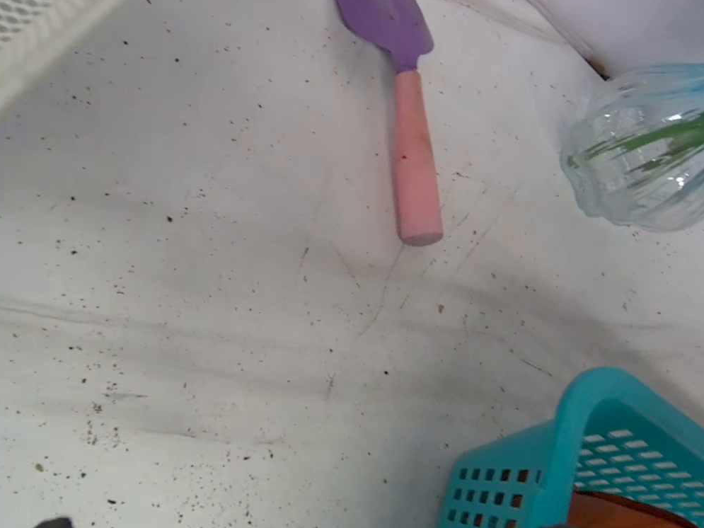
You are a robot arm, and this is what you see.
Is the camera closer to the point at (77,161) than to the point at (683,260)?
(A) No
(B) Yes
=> B
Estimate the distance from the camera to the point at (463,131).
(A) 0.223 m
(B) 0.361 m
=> B
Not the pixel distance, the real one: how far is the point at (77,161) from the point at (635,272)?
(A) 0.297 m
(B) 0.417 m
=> B
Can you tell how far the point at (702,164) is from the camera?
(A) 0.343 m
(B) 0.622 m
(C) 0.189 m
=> A
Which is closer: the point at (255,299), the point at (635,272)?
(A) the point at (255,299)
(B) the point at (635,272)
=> A
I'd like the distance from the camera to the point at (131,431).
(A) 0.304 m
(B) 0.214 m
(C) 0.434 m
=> B
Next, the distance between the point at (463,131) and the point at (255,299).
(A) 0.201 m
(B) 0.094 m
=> A
